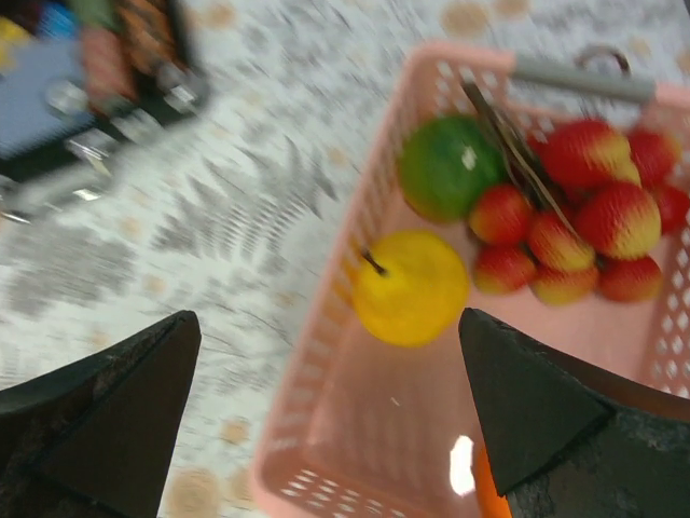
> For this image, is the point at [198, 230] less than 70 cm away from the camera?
yes
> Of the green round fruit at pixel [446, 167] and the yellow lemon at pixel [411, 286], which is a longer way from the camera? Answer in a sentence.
Seen from the camera, of the green round fruit at pixel [446, 167] and the yellow lemon at pixel [411, 286] the further one is the green round fruit.
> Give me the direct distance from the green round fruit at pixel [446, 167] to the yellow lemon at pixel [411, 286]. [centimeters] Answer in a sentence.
From the green round fruit at pixel [446, 167] to the yellow lemon at pixel [411, 286] it is 9.0 cm.
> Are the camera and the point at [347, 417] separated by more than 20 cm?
yes
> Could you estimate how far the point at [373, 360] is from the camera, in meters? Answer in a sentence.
The camera sees the point at [373, 360] at a depth of 0.326 m.
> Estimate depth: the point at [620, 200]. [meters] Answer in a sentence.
The z-distance from the camera to the point at [620, 200] is 0.233 m.
